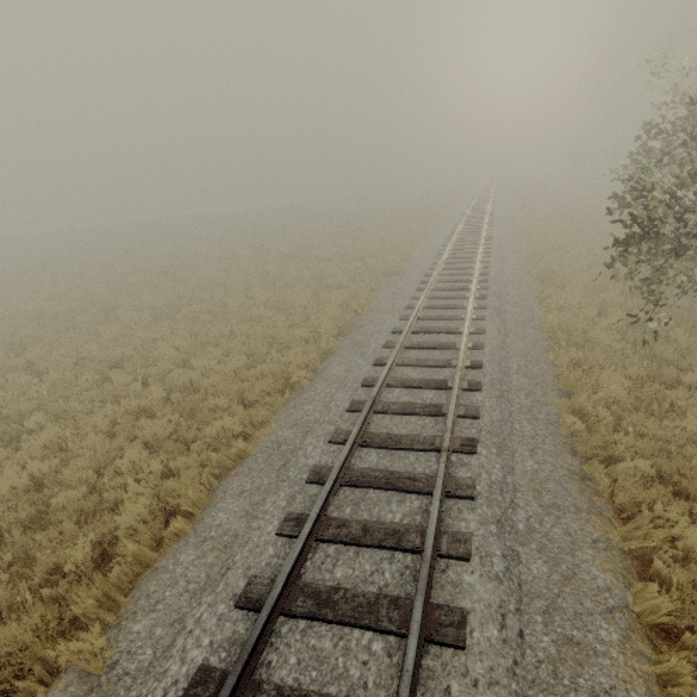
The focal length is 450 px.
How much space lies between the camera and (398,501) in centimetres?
609

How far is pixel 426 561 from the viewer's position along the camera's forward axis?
4.79m

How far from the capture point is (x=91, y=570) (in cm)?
633

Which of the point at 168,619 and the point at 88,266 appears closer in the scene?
the point at 168,619

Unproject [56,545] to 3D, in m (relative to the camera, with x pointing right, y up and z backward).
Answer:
(-4.10, -2.79, -6.27)

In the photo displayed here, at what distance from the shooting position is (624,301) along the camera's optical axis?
14.2 metres

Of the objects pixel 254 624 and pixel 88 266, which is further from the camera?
pixel 88 266

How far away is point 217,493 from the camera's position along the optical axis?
23.4 ft

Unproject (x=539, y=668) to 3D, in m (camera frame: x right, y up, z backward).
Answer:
(1.82, -3.05, -3.93)

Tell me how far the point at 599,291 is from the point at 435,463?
1175 cm

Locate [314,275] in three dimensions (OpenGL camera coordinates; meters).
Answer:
(-1.54, 3.35, -21.50)

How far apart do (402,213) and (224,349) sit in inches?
1240

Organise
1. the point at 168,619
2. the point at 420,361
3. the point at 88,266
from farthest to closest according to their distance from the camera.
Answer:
the point at 88,266
the point at 420,361
the point at 168,619

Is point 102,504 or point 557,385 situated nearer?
point 102,504

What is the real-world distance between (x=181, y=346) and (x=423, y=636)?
12129 millimetres

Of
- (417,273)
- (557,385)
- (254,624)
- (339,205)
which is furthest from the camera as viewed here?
(339,205)

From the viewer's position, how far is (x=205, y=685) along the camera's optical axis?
3975mm

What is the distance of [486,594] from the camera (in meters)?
4.58

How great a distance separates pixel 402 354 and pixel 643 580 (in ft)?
22.2

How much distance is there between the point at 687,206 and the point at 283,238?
87.8 feet
